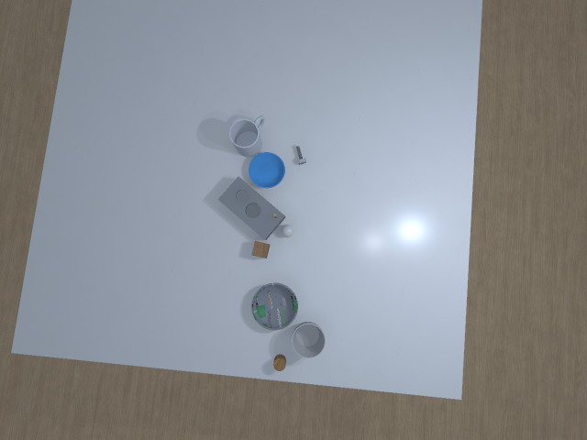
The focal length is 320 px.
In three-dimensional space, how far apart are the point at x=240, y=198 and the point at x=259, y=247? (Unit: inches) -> 5.4
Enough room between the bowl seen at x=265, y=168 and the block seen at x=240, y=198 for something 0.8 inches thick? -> no
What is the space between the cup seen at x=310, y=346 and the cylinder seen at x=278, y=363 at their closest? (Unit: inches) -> 1.7
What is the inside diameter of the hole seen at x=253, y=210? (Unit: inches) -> 1.6
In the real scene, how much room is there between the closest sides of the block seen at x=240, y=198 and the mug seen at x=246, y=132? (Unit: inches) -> 2.6
